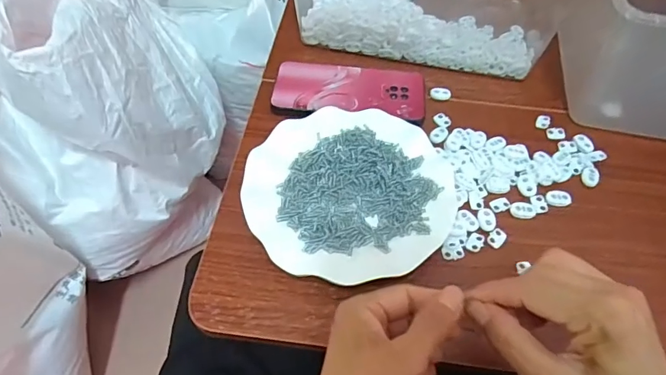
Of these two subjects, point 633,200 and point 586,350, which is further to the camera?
point 633,200

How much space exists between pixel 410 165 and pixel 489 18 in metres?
0.31

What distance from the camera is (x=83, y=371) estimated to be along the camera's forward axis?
72.1cm

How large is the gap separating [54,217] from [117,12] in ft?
1.04

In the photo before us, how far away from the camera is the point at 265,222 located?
0.38 m

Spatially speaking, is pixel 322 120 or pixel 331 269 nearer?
pixel 331 269

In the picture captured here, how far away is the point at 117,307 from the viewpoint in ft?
2.78

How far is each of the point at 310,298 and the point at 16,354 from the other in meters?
0.50

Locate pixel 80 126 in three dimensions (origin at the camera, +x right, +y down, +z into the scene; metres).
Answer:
(-0.328, -0.080, 0.582)

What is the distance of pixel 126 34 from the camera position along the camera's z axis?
633mm

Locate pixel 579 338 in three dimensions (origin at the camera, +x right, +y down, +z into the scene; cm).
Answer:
(12.8, 7.8, 23.1)

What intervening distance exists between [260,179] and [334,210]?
0.07 m

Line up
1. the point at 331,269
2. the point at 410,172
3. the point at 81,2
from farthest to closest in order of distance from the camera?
the point at 81,2 → the point at 410,172 → the point at 331,269

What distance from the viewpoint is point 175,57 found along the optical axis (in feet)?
2.36

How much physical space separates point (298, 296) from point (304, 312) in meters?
0.01

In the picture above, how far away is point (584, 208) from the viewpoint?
0.42 metres

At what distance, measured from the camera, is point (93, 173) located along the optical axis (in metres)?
0.67

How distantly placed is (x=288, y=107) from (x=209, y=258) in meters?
0.18

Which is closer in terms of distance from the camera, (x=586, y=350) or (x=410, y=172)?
(x=586, y=350)

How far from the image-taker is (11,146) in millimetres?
648

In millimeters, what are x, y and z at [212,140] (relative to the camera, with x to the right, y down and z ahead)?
(-205, -80, 762)

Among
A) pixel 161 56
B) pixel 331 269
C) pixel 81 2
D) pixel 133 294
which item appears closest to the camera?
pixel 331 269

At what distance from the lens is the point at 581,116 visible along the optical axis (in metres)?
0.49
